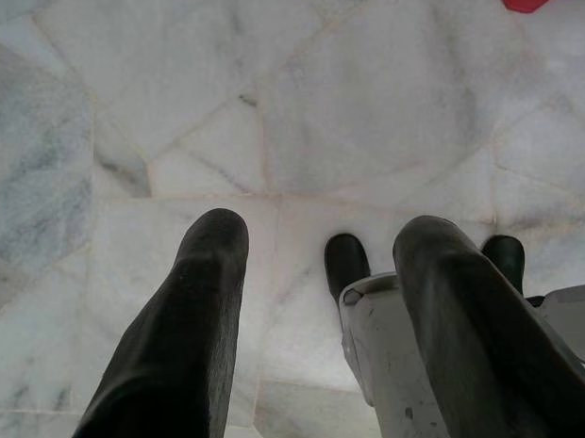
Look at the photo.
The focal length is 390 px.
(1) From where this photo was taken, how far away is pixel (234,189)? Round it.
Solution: About 66 centimetres from the camera.
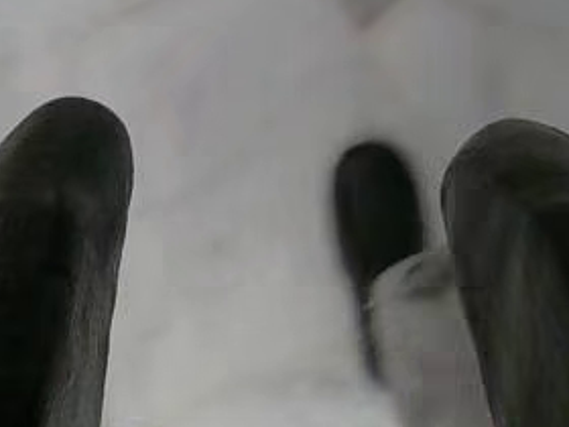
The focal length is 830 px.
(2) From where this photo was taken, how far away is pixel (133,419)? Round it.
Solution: About 69 centimetres from the camera.
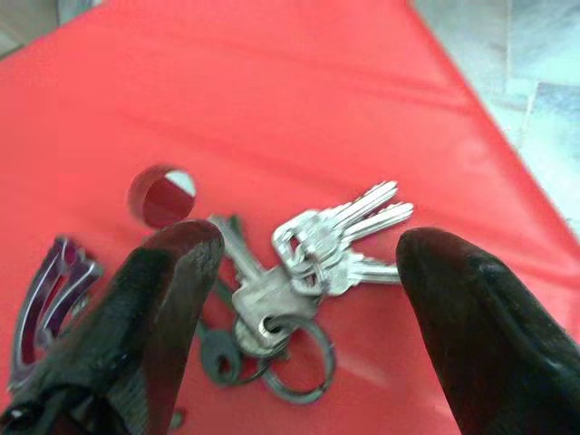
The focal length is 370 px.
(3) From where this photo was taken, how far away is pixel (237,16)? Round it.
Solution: About 17 centimetres from the camera.
